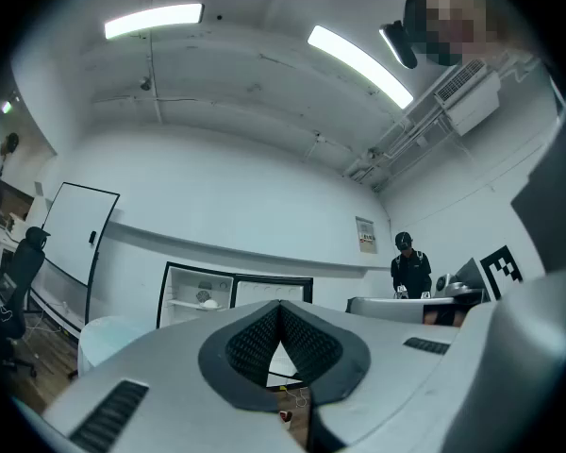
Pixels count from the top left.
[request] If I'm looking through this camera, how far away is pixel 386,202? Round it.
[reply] 2.38 meters
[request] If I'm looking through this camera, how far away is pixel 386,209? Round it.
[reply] 2.37 meters
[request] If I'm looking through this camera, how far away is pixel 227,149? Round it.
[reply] 1.60 meters
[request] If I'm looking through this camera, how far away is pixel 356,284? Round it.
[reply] 1.68 meters
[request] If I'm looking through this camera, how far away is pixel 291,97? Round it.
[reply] 1.36 meters
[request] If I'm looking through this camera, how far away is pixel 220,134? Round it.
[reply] 1.66 meters
